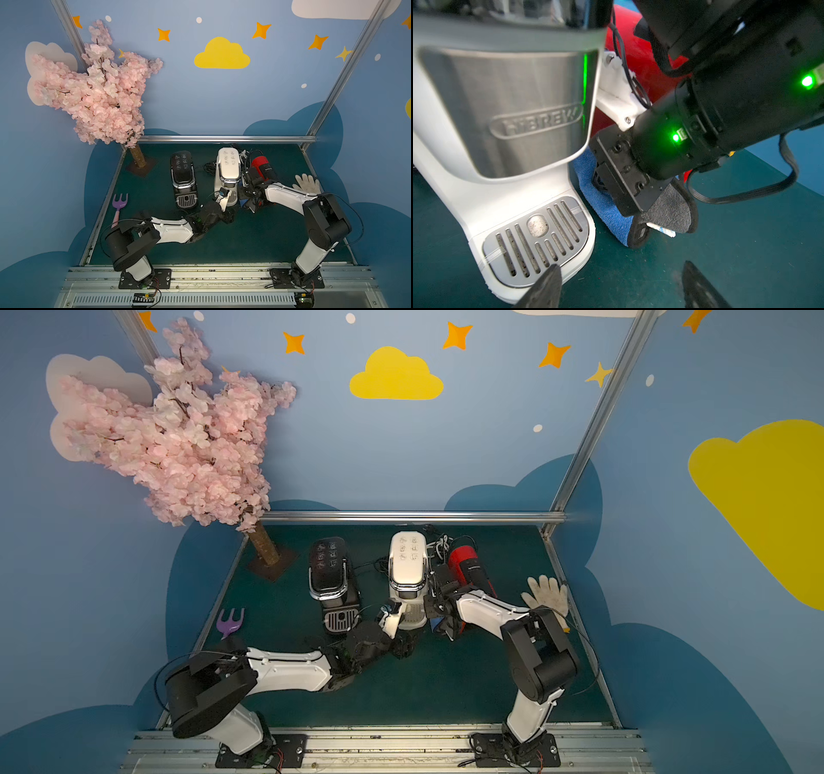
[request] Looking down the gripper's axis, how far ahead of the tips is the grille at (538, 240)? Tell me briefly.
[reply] Approx. 2.2 in.
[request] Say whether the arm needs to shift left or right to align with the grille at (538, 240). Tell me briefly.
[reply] Left, I think.
